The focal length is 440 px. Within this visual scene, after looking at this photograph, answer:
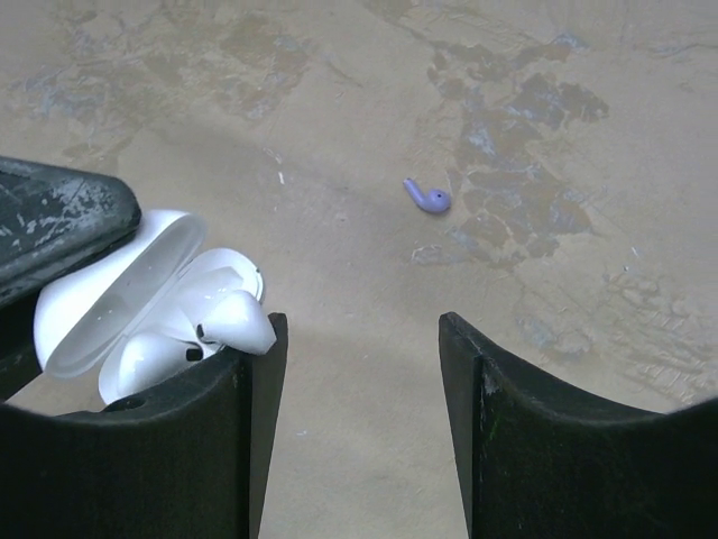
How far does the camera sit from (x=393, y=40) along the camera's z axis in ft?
1.066

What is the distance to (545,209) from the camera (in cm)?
28.6

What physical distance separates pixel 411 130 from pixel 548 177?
0.320ft

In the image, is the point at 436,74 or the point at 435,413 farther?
the point at 436,74

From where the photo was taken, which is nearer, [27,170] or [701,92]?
[27,170]

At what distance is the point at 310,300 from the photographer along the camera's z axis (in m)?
0.283

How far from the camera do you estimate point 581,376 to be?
0.852 feet

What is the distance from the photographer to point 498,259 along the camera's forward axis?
0.918ft

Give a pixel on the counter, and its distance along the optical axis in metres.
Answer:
(370, 101), 0.314 metres

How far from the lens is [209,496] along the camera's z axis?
0.076 meters

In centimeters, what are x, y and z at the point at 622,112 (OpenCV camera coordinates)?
(17.5, -11.1, 29.8)

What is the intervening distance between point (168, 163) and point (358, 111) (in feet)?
0.461

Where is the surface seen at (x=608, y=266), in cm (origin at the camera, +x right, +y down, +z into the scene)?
(15.2, -0.5, 27.4)

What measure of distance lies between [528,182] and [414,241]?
0.283 ft

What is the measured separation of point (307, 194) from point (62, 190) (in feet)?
0.697

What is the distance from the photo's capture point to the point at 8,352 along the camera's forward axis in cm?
10.5

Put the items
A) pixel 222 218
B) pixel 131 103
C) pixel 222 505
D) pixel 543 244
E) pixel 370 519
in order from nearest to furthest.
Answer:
pixel 222 505 → pixel 370 519 → pixel 543 244 → pixel 222 218 → pixel 131 103

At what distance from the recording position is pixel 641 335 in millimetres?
263
